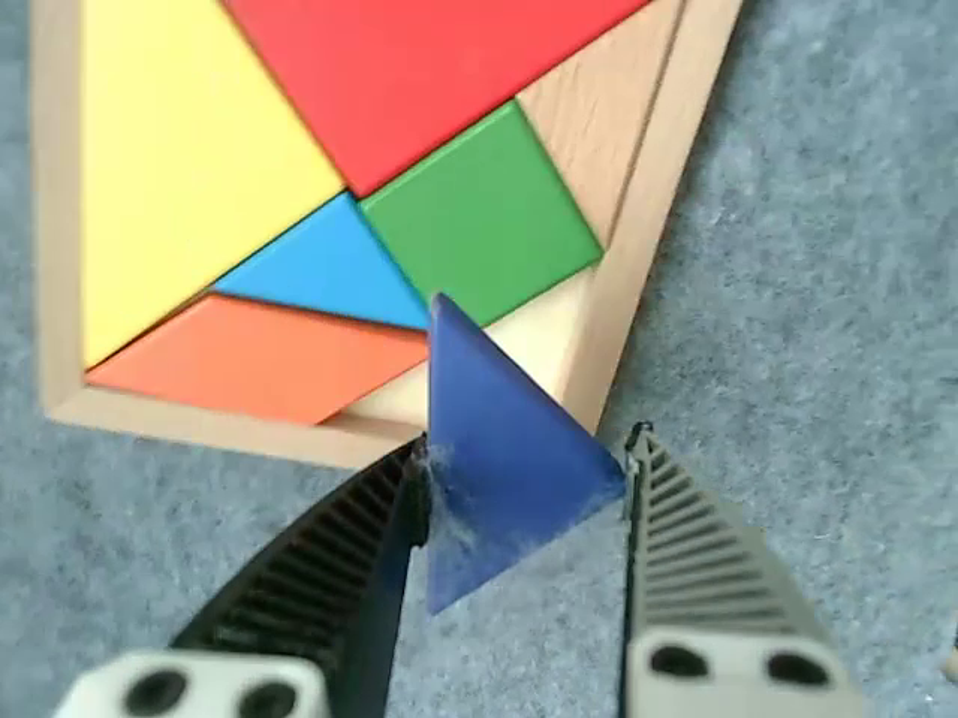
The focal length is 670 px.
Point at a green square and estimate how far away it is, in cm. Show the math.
Pixel: (479, 210)
Edges: (403, 275), (560, 176)
Apparent size = √((560 − 403)² + (275 − 176)²) = 186 px
Actual size ≈ 3.6 cm
Distance = focal length × actual size / apparent size = 670 × 3.6 / 186 = 13.0 cm
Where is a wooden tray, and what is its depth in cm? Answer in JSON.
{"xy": [60, 299], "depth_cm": 13.8}
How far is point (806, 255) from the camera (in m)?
0.145
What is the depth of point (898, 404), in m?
0.161
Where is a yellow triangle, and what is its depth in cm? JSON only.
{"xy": [181, 166], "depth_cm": 12.7}
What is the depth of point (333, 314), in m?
0.140
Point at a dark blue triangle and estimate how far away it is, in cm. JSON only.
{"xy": [487, 406], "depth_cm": 11.4}
